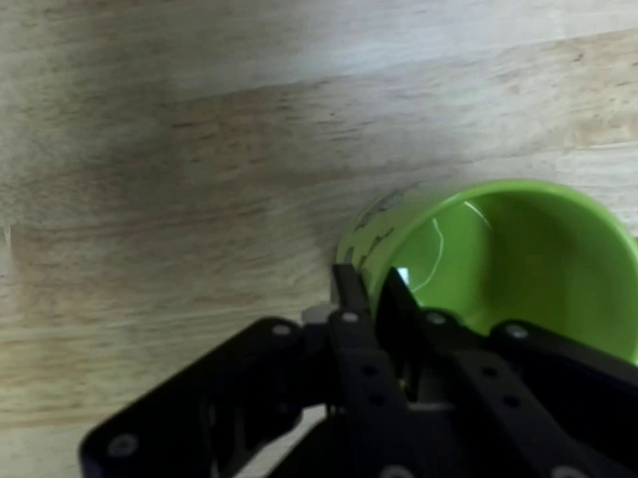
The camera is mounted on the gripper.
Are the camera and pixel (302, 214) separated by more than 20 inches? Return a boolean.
False
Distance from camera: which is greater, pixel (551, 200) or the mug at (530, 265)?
mug at (530, 265)
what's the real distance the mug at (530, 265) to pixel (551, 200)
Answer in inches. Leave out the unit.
2.0
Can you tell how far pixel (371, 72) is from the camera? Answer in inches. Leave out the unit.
9.6
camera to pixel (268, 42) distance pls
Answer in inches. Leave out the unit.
9.6
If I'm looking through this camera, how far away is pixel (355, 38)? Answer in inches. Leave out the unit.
9.6
